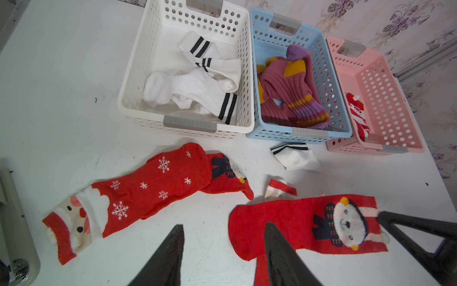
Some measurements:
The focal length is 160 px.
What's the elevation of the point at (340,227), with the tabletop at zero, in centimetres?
8.6

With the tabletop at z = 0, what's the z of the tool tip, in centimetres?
20.6

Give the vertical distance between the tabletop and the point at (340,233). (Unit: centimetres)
8.4

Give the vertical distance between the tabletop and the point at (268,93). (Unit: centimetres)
2.6

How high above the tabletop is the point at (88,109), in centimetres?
0.0

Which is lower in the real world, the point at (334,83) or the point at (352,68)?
point at (352,68)

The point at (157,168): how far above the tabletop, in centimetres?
2.1

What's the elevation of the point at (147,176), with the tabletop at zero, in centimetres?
1.8

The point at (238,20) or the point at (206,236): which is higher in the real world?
point at (238,20)

